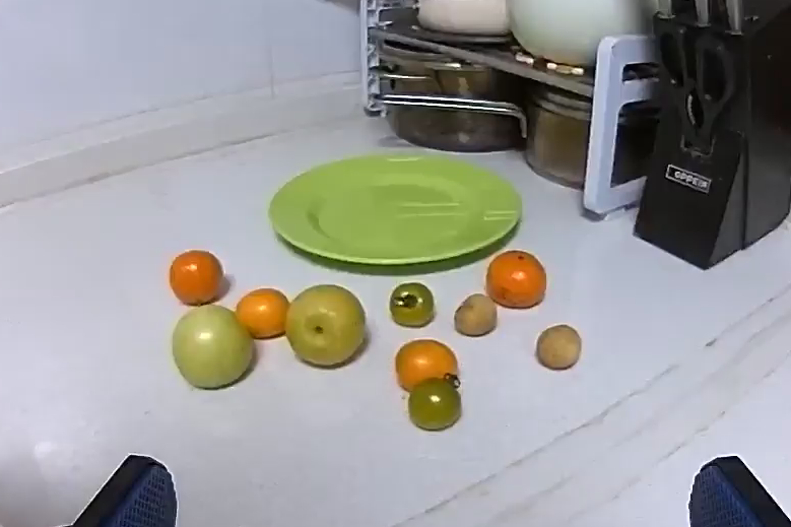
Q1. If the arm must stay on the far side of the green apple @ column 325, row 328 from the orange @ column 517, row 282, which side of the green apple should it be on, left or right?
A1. left

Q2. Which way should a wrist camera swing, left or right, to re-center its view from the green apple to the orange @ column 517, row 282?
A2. right

